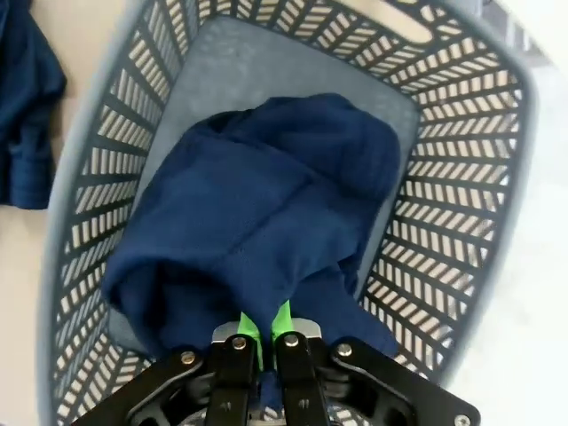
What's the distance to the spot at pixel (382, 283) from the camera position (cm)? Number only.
25.2

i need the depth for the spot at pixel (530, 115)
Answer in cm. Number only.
15.1

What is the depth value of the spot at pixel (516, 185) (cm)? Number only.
15.5

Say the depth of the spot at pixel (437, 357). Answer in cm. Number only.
17.3

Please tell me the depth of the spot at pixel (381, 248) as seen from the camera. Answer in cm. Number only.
26.9

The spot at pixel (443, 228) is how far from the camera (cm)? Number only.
20.7

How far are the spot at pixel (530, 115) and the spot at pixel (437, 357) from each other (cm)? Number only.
16.1

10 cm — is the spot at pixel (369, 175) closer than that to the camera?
nope

